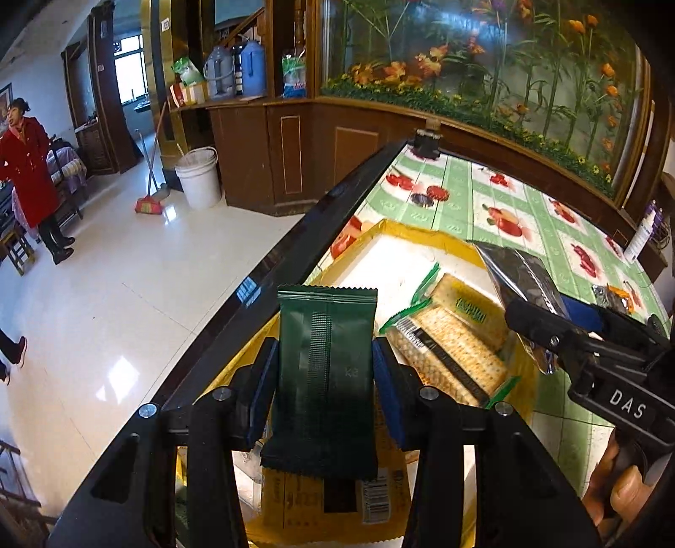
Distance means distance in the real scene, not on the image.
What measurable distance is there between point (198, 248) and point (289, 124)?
2.863 ft

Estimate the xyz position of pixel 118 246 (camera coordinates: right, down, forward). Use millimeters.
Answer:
(-1471, -212, 1423)

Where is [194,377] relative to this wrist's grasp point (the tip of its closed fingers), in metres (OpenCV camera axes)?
(-0.100, 0.043, 0.042)

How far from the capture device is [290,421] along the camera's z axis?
0.100 m

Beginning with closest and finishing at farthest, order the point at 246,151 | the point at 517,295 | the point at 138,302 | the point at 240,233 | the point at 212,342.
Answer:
the point at 517,295
the point at 212,342
the point at 138,302
the point at 246,151
the point at 240,233

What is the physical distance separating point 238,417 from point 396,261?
0.233m

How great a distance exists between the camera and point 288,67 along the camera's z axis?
103.2 cm

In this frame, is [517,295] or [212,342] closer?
[517,295]

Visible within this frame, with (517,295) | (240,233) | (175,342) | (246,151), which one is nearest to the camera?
(517,295)

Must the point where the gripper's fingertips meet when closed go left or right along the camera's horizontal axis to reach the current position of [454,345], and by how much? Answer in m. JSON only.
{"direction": "right", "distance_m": 0.092}

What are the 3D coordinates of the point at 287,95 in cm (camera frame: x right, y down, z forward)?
(-19.7, -97.4, 114.1)

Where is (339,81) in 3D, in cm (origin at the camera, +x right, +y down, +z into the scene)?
(7.6, -101.2, 107.0)

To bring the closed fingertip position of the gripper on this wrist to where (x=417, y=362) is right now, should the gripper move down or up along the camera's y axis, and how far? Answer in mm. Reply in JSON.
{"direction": "down", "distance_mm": 26}

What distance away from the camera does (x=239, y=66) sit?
106.8cm

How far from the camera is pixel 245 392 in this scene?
8.0 cm

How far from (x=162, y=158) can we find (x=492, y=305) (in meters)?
2.418

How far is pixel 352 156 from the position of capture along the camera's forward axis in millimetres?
1279

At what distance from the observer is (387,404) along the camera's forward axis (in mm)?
84

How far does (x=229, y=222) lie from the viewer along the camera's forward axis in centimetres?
156.4

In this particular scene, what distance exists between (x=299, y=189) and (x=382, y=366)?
1538 mm

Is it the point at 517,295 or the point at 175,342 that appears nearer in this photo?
the point at 517,295

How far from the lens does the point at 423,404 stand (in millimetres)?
70

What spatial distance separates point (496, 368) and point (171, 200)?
2.261 metres

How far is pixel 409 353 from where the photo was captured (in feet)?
0.569

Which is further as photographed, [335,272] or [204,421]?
[335,272]

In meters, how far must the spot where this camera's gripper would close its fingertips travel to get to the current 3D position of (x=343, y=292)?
0.028

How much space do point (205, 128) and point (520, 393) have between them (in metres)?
2.128
